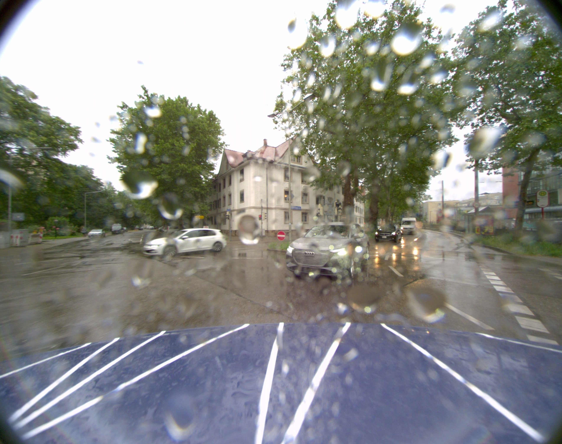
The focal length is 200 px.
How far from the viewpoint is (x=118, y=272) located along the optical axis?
7318mm

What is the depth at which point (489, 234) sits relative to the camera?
1770 centimetres

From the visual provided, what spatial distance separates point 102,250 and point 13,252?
20.7 feet

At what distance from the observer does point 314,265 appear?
5.28 m

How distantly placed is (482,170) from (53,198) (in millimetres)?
39393

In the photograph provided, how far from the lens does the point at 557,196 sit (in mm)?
11213

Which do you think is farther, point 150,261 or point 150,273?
point 150,261

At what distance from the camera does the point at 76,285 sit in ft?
19.0

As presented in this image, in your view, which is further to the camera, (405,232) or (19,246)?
(405,232)

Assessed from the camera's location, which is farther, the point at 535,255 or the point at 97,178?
the point at 97,178

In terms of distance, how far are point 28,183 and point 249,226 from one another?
73.6ft

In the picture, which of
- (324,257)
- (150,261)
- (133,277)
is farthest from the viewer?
(150,261)

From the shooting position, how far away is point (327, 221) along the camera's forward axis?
112 feet

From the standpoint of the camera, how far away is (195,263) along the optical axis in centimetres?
1083

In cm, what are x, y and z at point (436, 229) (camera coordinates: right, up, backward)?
(3544, -115, -4543)

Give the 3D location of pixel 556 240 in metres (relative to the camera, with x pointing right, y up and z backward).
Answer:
(16.42, -1.01, -11.82)

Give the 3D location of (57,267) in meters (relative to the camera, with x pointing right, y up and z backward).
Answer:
(-9.95, -1.92, -8.73)

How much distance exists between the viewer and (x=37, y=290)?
18.0 ft

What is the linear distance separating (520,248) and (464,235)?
14.6m

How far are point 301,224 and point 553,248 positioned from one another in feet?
72.5

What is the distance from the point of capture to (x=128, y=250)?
15.0 m

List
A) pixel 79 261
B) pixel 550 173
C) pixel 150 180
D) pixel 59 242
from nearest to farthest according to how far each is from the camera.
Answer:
1. pixel 79 261
2. pixel 550 173
3. pixel 59 242
4. pixel 150 180

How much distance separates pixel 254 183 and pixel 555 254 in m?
23.8
